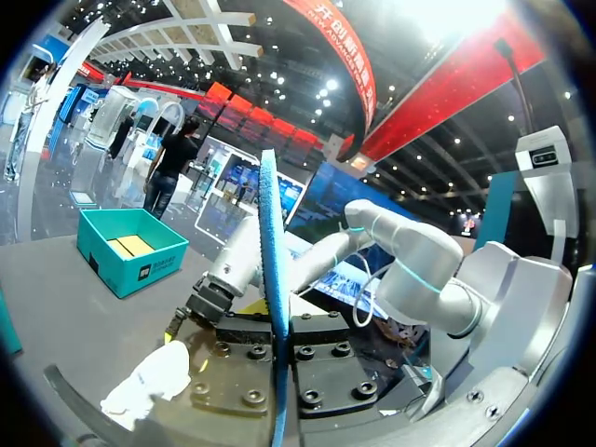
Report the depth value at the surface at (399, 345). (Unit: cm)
It's roughly 254.8 centimeters from the lens.
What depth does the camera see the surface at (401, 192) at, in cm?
646.8 centimeters, roughly.
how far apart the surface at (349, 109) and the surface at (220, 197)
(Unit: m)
It comes to 4.805 meters.
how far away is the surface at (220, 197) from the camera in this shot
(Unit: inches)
The depth is 237.0 inches.
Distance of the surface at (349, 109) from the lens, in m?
About 4.840 meters from the camera.
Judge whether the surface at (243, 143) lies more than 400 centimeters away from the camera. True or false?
True
